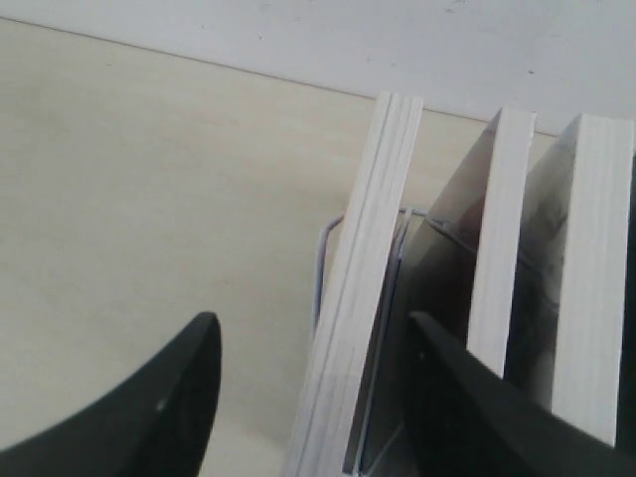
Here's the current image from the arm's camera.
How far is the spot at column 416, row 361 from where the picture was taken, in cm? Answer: 10.6
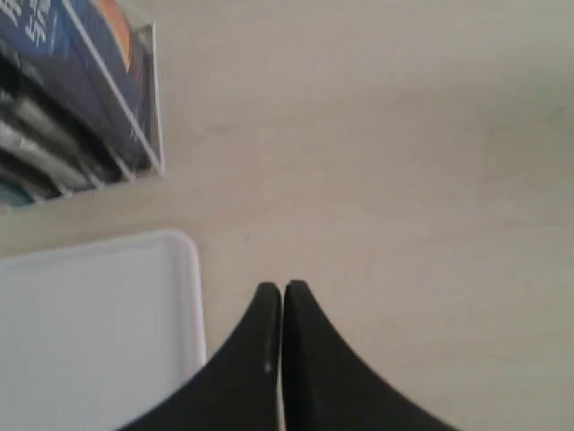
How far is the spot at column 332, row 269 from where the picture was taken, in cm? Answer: 34.6
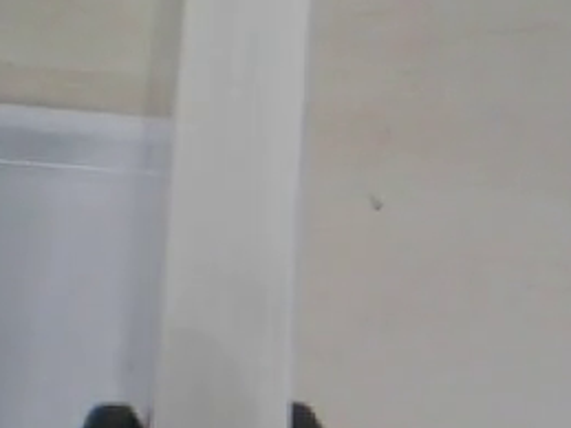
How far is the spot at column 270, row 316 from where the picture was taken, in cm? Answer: 9.8
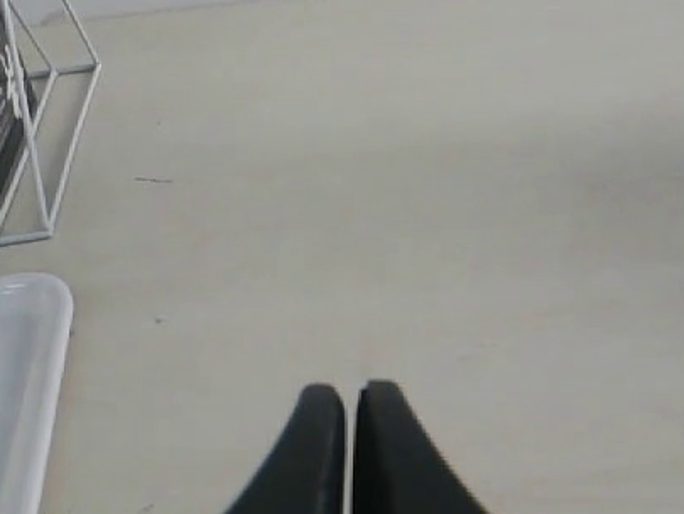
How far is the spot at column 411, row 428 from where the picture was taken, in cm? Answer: 10.3
